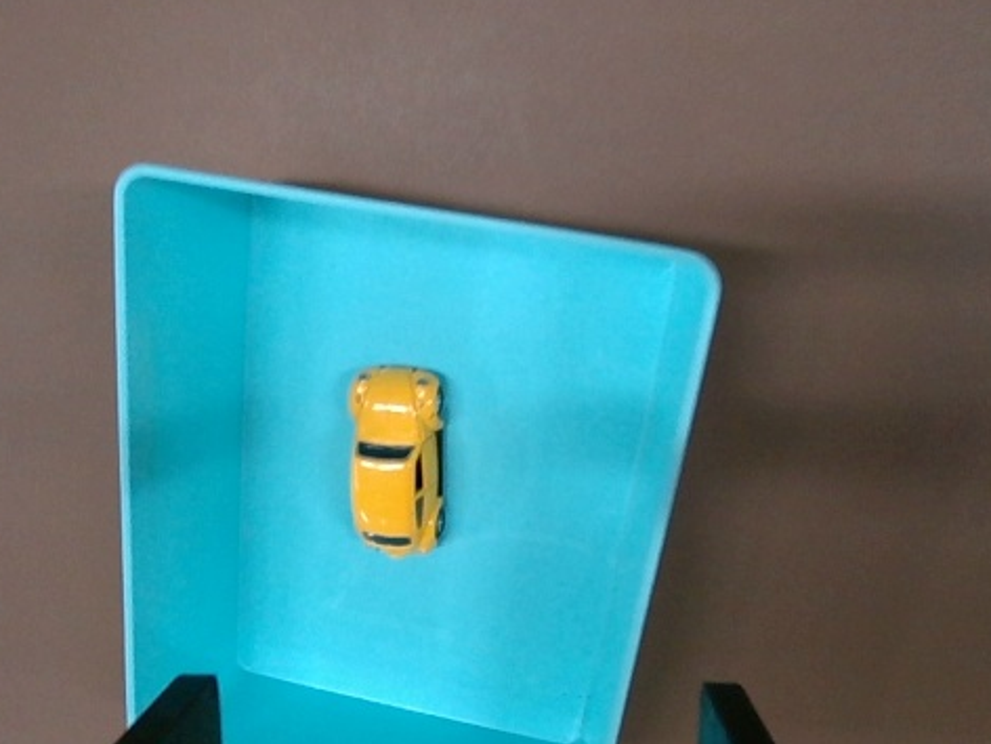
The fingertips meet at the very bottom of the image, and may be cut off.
the yellow beetle car gripper-relative location: 5.2 centimeters to the left; 5.0 centimeters up; 25.6 centimeters forward
